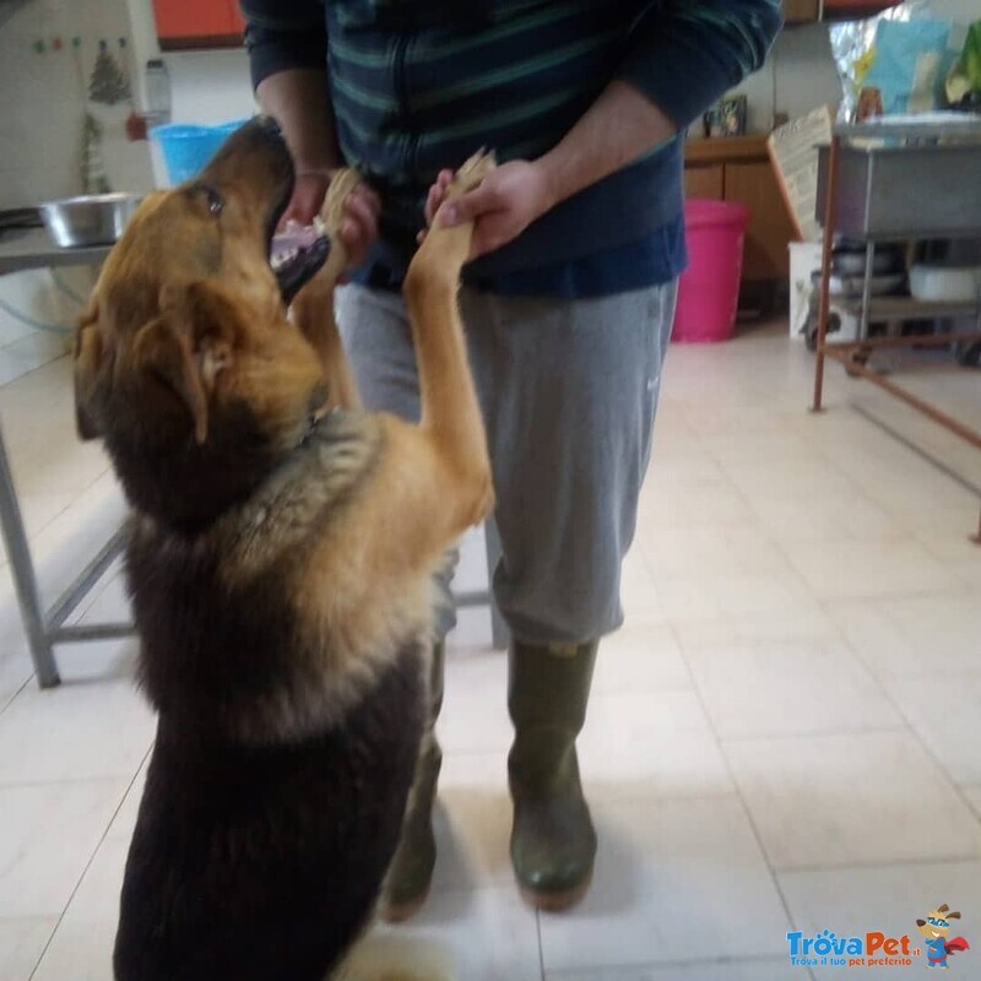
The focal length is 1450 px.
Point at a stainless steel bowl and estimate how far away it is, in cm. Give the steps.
Position in the image: (88, 218)
Edge pixels: (44, 226), (135, 210)
Size in pixels = √((135 - 44)² + (226 - 210)²) = 92 px
True size ≈ 19.8 cm
Depth = focal length · true size / size in pixels = 1450 · 19.8 / 92 = 312.1 cm
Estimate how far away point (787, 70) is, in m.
5.879
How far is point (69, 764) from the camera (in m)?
3.050
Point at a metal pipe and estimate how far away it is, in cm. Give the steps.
Position in the image: (825, 269)
Edge pixels: (816, 411), (835, 136)
Size in pixels = √((835 - 816)² + (411 - 136)²) = 276 px
True size ≈ 86.1 cm
Depth = focal length · true size / size in pixels = 1450 · 86.1 / 276 = 452.3 cm
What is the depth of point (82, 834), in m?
2.876
